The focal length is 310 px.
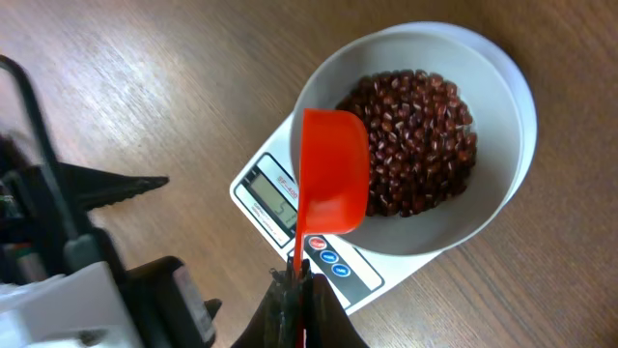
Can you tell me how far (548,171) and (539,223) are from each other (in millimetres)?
38

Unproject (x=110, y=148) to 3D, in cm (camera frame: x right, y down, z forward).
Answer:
(-21.6, -2.8, 34.4)

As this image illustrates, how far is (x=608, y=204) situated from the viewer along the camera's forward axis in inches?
8.29

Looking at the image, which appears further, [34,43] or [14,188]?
[34,43]

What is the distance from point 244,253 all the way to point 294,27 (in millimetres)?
212

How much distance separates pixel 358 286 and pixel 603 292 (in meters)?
0.170

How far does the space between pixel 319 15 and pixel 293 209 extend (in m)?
0.159

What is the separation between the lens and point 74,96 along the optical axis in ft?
1.147

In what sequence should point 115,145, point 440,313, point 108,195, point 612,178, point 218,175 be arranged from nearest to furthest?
point 108,195, point 612,178, point 440,313, point 218,175, point 115,145

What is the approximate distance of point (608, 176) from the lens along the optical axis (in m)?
0.208

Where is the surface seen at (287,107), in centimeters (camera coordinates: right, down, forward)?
(-1.7, -5.7, 27.3)

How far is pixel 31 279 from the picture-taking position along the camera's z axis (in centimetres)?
13.1

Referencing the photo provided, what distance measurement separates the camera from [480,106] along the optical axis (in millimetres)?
177

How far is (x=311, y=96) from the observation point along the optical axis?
0.601ft

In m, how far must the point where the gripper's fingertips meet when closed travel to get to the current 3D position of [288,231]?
0.177

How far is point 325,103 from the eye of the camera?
19.9 centimetres

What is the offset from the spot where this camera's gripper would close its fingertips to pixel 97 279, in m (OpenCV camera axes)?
(-0.067, -0.001, 0.005)

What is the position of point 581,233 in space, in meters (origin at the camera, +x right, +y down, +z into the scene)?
(0.193, 0.042, 0.218)

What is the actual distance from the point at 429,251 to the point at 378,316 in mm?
134

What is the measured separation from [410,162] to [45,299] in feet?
0.610

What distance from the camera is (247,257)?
0.308 meters

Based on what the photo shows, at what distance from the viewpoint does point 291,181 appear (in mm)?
257

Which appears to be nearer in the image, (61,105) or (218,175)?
(218,175)

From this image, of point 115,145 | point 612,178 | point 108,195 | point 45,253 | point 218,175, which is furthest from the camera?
point 115,145

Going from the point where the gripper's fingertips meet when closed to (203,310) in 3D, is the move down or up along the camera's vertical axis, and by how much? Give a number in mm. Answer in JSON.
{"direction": "down", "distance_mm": 20}

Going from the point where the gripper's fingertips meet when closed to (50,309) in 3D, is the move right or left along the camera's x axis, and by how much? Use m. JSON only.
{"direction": "left", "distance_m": 0.080}

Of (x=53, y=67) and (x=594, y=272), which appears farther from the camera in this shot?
(x=53, y=67)
